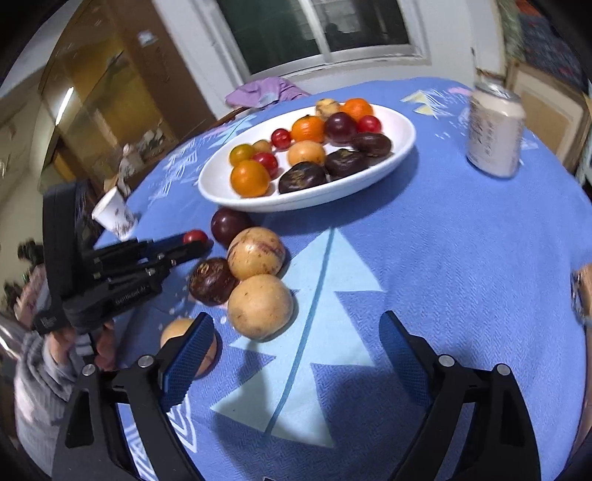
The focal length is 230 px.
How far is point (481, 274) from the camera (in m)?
0.12
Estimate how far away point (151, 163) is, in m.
1.00
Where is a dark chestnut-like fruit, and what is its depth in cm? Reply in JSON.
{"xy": [303, 176], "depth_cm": 18.3}
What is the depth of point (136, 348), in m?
0.18
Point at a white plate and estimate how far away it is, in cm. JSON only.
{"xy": [397, 127], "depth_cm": 21.8}
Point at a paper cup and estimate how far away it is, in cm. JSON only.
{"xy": [111, 212], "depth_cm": 30.0}
